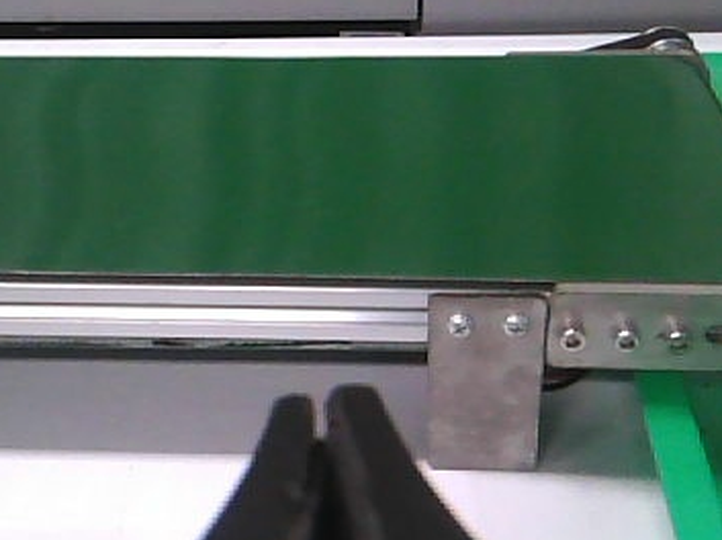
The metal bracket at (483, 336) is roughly 1.3 inches across.
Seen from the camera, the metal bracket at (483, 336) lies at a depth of 11.6 inches.
